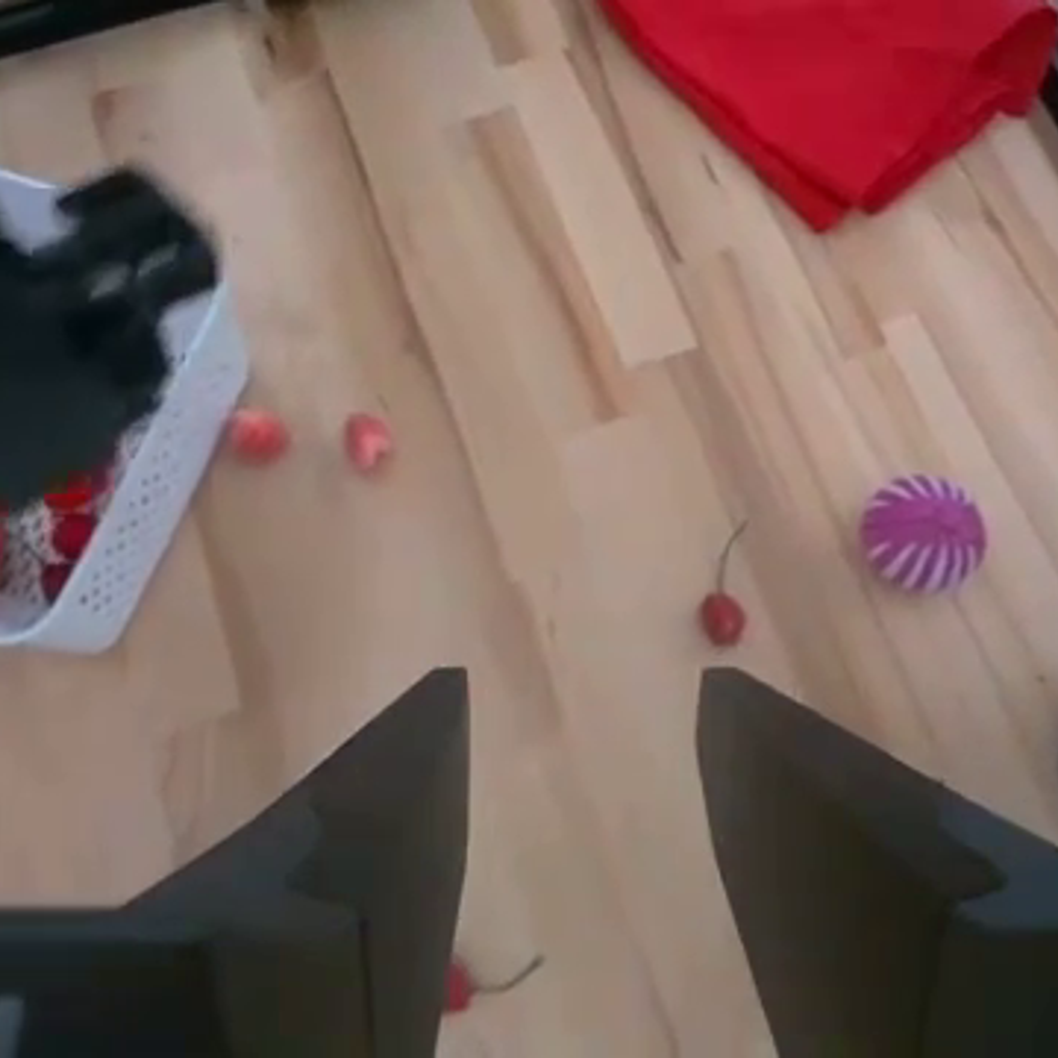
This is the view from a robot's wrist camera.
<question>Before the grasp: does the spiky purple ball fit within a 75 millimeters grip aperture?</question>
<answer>yes</answer>
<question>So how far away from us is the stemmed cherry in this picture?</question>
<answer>roughly 451 millimeters</answer>
